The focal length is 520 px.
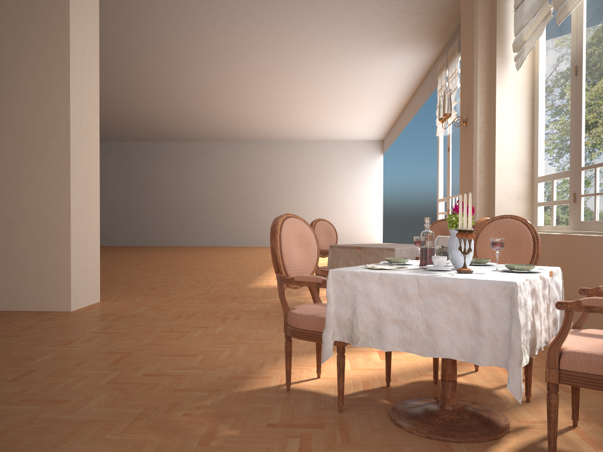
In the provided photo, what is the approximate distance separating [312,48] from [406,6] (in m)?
2.24

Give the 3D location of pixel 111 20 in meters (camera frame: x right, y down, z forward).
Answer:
(-2.93, -3.27, 8.06)

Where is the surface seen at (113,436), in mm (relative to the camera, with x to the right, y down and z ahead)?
(-769, 837, 2134)

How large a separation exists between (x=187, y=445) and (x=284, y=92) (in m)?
11.2

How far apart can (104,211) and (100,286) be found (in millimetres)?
13796

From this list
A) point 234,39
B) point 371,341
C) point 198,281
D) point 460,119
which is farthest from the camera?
point 234,39

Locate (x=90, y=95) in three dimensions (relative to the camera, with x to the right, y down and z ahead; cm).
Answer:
(-225, -147, 558)

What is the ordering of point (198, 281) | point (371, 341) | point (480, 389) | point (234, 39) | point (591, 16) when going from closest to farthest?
point (371, 341), point (480, 389), point (591, 16), point (198, 281), point (234, 39)

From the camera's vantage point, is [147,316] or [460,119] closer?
[147,316]

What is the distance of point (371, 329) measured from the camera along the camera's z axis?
2123 mm

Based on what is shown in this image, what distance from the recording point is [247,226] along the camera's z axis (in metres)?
19.8

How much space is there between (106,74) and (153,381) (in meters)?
9.65

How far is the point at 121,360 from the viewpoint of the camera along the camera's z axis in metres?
3.32

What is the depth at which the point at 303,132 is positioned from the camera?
17.8 metres

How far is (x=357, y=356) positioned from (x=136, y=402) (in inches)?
58.3

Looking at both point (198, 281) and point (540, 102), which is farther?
point (198, 281)

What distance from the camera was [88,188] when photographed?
553cm

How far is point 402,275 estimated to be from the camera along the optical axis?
2.04 metres

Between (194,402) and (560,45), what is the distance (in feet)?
13.3

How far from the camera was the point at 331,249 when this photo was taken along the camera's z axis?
15.9ft

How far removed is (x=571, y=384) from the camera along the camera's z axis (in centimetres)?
183

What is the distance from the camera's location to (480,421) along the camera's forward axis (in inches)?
87.4

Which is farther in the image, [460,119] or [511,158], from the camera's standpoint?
[460,119]
